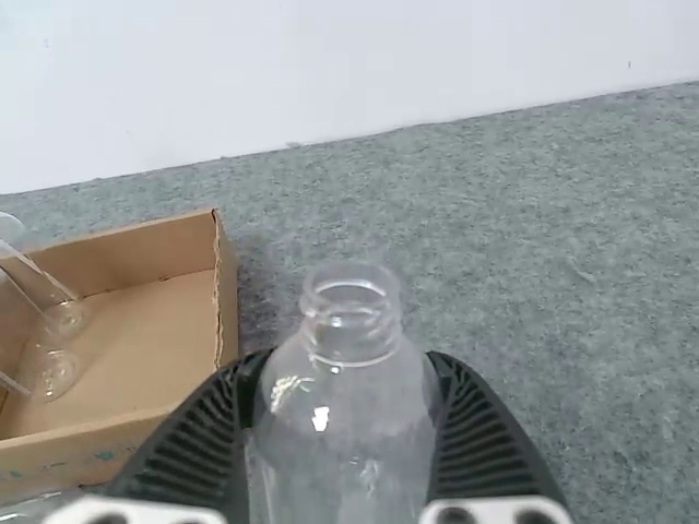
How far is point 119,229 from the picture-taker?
0.354 m

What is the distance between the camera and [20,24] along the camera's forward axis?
43.2 centimetres

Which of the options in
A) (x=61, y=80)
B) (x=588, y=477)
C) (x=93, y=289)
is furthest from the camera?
(x=61, y=80)

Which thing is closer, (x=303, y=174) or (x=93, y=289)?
(x=93, y=289)

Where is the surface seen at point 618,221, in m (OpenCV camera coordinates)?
(0.194, -0.031, 0.370)

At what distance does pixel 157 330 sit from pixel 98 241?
7.6 centimetres

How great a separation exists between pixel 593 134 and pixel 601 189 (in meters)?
0.079

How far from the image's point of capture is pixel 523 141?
0.454 meters

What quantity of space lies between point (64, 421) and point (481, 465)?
12.31 inches

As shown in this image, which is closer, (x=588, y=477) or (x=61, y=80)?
(x=588, y=477)

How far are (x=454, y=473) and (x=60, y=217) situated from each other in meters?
0.523

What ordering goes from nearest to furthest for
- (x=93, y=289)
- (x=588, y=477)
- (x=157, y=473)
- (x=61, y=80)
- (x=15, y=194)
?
(x=157, y=473), (x=588, y=477), (x=93, y=289), (x=61, y=80), (x=15, y=194)

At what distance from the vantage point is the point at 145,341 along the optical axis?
13.87 inches

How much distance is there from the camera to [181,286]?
0.384 meters

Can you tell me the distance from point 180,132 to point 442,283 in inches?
12.39

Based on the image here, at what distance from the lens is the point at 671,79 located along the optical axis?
498 millimetres

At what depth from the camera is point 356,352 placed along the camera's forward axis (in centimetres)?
10.5

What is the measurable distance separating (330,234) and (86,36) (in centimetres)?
28.4

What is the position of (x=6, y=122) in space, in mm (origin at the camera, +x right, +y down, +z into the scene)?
(-355, -140, 492)

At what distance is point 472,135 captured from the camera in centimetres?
47.1

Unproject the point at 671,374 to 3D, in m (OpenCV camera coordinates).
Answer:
(0.175, 0.063, 0.279)

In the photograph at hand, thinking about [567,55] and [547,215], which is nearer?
[547,215]

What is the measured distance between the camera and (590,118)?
46.6 cm
